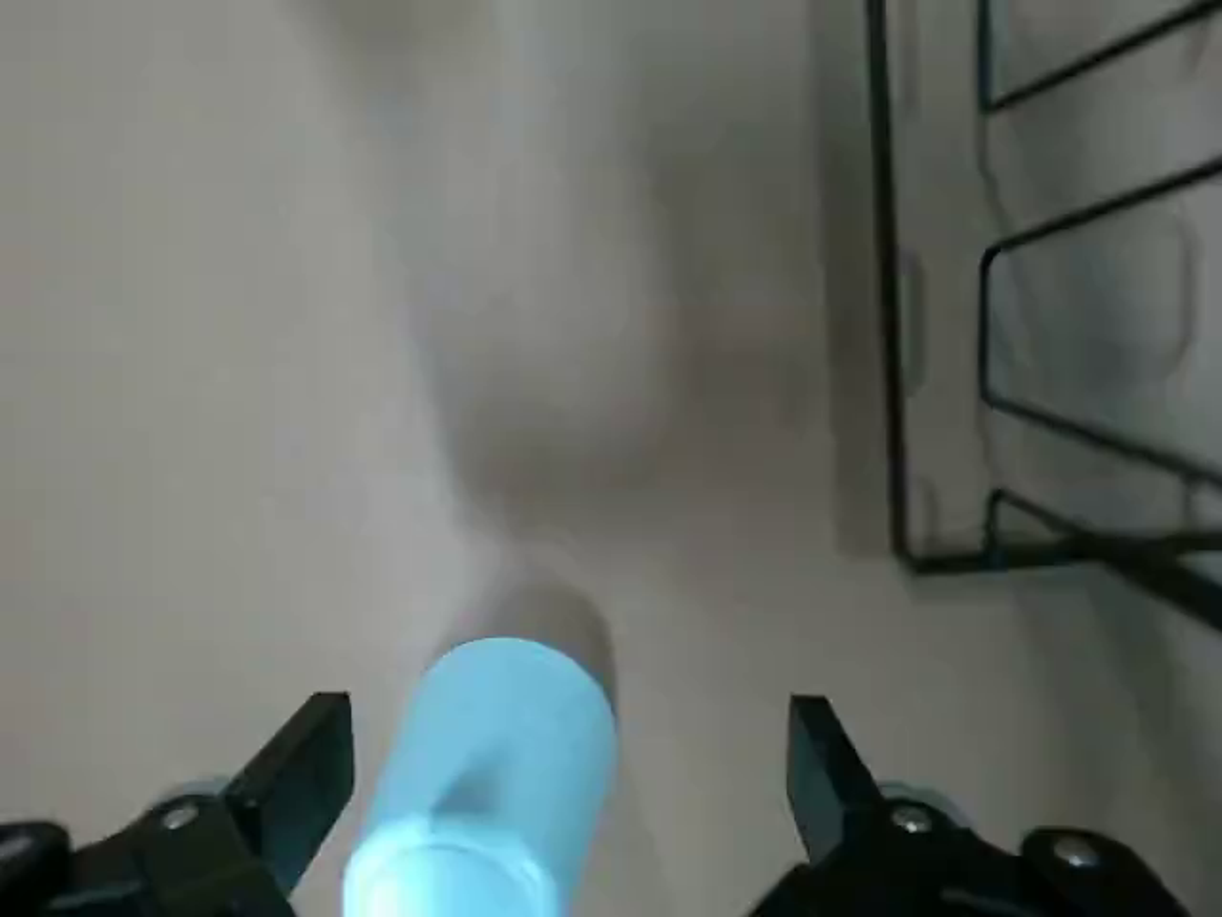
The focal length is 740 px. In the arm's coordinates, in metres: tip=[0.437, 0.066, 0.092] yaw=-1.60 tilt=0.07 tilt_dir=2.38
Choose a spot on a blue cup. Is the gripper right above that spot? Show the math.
Blue cup: at (501, 767)
Where the gripper would land: (607, 571)
Offset right in the picture ≈ -0.025 m
Offset up in the picture ≈ -0.037 m
Picture right, in the arm's axes = (cos(yaw), sin(yaw)) = (cos(-1.60), sin(-1.60)) = (-0.029, -1.000)
Picture up, in the arm's axes = (-sin(yaw), cos(yaw)) = (1.000, -0.029)
Move = offset right * picture right + offset up * picture up = -0.025 * (-0.029, -1.000) + (-0.037) * (1.000, -0.029) = (-0.036, 0.026) m
Goal = tip + move = (0.437, 0.066) + (-0.036, 0.026) = (0.401, 0.092) m
Length of the move = sqrt((-0.036)^2 + 0.026^2) = 0.044 m
Lined up (within 0.02 m)? 0.044 >= 0.02, so no
